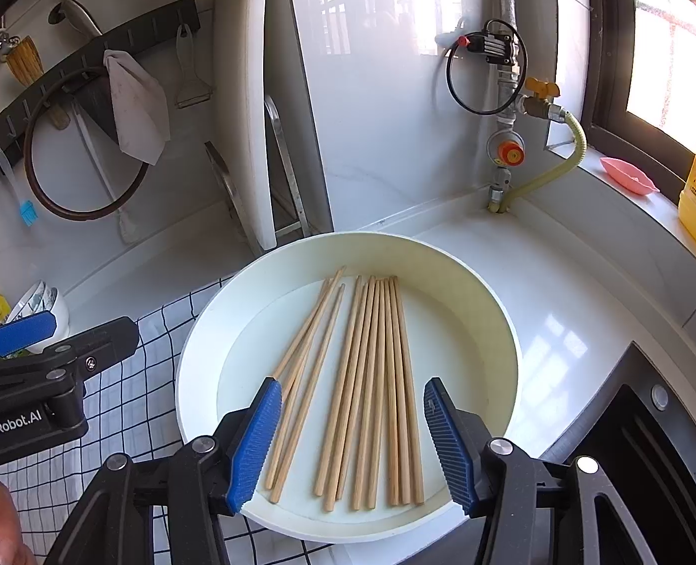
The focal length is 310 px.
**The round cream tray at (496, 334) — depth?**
Approximately 24.4 cm

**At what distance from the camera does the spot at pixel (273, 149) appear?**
Approximately 33.0 cm

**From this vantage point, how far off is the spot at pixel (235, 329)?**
Approximately 31.7 cm

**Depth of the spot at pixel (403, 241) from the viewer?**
Approximately 31.6 cm

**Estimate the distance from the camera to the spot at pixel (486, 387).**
Approximately 24.7 cm

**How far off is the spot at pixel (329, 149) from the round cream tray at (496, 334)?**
Approximately 25.1 cm

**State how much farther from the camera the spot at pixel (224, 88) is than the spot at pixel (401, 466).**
Approximately 9.1 cm

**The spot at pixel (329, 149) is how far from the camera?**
Approximately 31.3 cm

